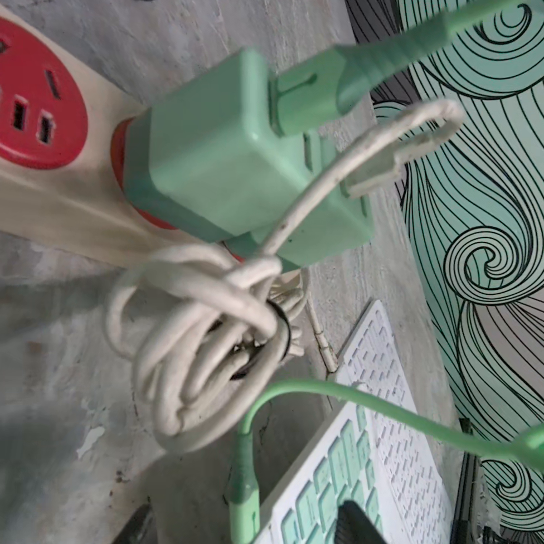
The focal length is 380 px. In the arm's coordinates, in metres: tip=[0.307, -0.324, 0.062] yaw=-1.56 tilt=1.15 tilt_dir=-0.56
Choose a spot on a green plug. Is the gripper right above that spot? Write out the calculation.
Green plug: at (244, 508)
Where the gripper would land: (127, 503)
Error right in the image ≈ 0.013 m
Error up in the image ≈ 0.000 m
Image right, in the arm's axes = (cos(yaw), sin(yaw)) = (cos(-1.56), sin(-1.56)) = (0.011, -1.000)
Image up, in the arm's axes = (-sin(yaw), cos(yaw)) = (1.000, 0.011)
Move = error right · image right + error up · image up = 0.013 · (0.011, -1.000) + 0.000 · (1.000, 0.011) = (0.000, -0.013) m
Target = tip + move = (0.307, -0.324) + (0.000, -0.013) = (0.307, -0.337) m
Length of the move = √(0.000² + (-0.013)²) = 0.013 m
Lined up (within 0.02 m)? 0.013 < 0.02, so yes
